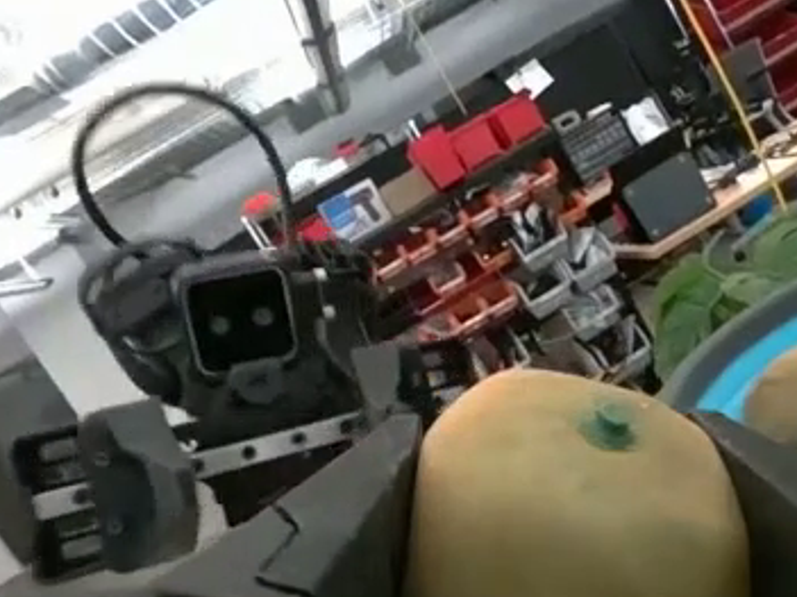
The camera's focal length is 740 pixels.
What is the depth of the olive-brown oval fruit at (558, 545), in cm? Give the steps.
Real size ≈ 3.9 cm
Edge pixels: (409, 545), (748, 545)
Apparent size = 748 − 409 = 339 px
Depth = focal length × real size ÷ apparent size = 740 × 3.9 ÷ 339 = 8.5 cm
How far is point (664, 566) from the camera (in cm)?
7.8
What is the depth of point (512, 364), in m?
2.26
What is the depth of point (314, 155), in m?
4.73
